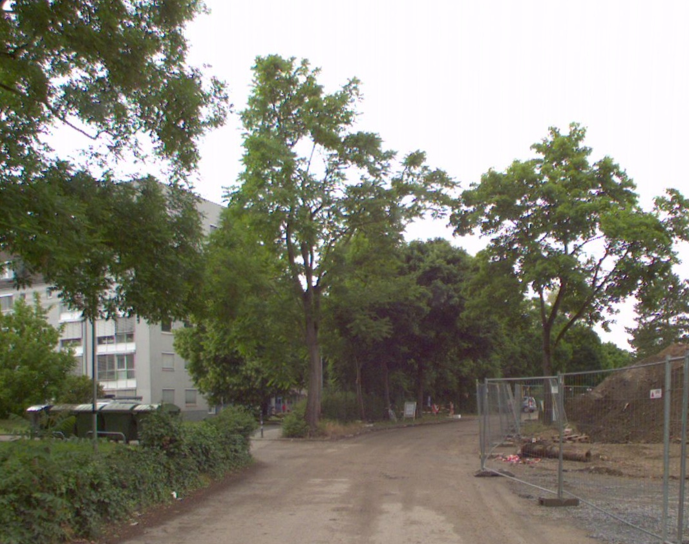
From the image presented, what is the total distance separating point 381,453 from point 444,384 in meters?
35.9

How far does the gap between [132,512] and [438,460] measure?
8.75 meters

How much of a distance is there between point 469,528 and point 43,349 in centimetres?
3966

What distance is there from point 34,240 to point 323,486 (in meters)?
6.40

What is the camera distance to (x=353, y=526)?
727cm

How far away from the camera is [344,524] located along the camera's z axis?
7.46m

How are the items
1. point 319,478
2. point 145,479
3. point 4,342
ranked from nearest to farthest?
point 145,479 < point 319,478 < point 4,342

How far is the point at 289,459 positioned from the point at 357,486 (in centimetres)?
528

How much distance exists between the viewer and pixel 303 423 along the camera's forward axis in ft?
76.8

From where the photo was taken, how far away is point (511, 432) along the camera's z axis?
22276mm

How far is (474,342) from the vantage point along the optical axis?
129 feet

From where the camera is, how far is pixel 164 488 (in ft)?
30.4

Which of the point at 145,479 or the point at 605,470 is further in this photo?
the point at 605,470

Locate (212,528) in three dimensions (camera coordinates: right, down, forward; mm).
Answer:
(-1594, 3026, 7178)

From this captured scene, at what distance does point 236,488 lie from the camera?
34.2 feet

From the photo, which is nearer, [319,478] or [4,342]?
[319,478]

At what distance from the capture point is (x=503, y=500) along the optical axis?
9.03 meters

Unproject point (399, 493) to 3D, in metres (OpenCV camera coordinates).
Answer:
(0.91, 3.60, 9.91)

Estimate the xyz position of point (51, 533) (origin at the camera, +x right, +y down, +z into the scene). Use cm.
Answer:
(-298, 261, 610)

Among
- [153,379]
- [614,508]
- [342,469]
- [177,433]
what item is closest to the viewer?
[614,508]

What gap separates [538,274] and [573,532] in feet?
52.2

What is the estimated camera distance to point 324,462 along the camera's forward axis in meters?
14.8

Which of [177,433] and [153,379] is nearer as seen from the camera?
[177,433]
